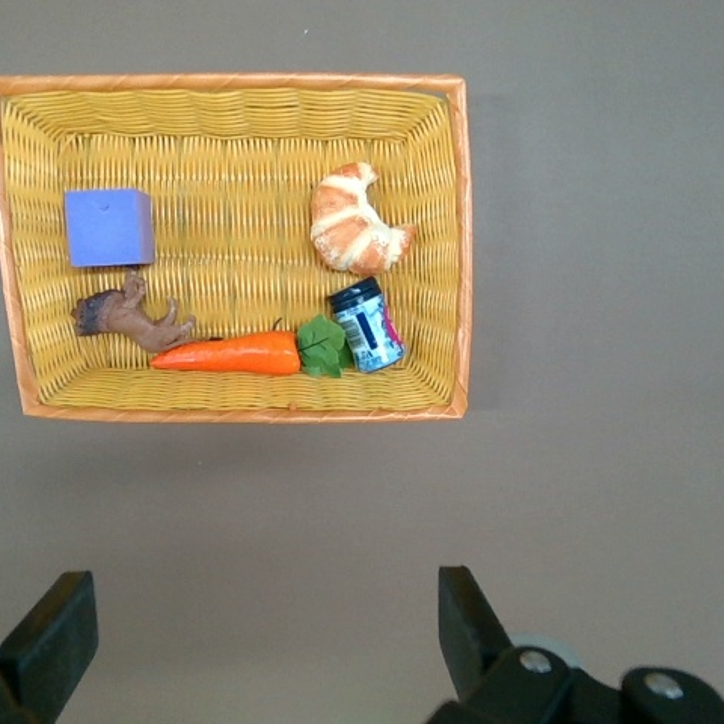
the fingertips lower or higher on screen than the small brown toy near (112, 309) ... lower
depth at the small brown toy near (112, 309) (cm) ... 53
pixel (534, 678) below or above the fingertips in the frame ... below
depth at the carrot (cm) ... 53
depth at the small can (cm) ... 51
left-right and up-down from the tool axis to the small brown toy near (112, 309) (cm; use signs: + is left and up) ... +16, +7
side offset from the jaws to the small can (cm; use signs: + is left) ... -6
